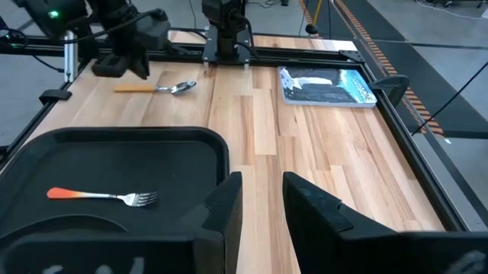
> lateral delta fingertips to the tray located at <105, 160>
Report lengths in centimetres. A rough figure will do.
25 centimetres left
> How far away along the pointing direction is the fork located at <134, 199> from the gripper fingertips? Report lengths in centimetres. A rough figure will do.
roughly 22 centimetres
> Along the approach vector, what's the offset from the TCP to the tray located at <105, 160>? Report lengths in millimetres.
roughly 290 millimetres
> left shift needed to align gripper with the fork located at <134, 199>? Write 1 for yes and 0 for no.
1
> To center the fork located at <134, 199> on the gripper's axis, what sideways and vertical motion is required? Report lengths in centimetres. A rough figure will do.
18 centimetres left, 16 centimetres down
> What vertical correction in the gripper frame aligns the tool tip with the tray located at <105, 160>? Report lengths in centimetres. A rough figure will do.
13 centimetres down
